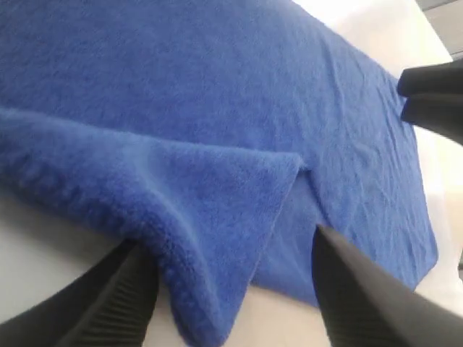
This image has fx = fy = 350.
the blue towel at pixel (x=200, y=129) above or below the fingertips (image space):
above
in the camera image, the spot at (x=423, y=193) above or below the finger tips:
above
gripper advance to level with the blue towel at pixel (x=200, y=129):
7 cm
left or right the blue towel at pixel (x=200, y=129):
left
